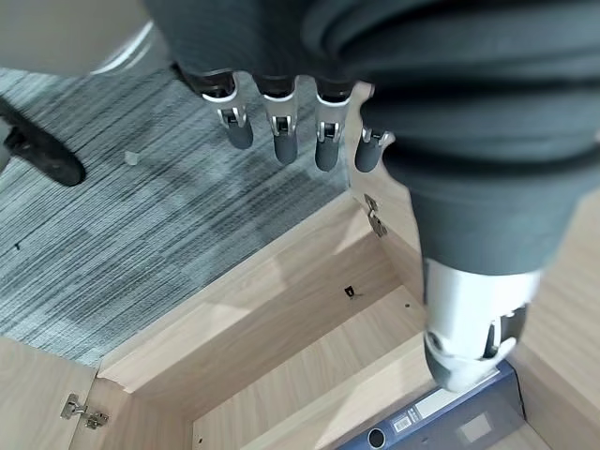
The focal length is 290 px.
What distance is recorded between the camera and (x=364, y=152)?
0.161 m

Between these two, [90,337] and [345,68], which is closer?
[345,68]

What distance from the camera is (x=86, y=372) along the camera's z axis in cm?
72.7

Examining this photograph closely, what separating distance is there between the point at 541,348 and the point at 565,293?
8.0 cm

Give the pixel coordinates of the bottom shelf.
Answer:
(309, 310)

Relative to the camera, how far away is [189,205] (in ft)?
2.172

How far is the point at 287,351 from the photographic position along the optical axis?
0.876 m

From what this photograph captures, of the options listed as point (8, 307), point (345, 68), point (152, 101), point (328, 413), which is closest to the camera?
point (345, 68)

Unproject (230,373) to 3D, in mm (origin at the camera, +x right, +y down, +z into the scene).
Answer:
(-224, 381, 853)

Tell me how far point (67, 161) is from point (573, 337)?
76.0cm

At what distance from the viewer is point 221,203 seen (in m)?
0.680

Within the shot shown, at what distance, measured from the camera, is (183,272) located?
0.736 metres

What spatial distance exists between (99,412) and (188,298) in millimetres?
321

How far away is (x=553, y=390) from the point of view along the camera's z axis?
12.13 inches

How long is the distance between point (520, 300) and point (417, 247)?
43.3 centimetres

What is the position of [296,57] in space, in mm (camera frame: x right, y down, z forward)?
(-3, -44, 71)

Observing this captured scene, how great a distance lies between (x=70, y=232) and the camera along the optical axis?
0.621 metres

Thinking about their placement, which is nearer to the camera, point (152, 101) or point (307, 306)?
point (152, 101)
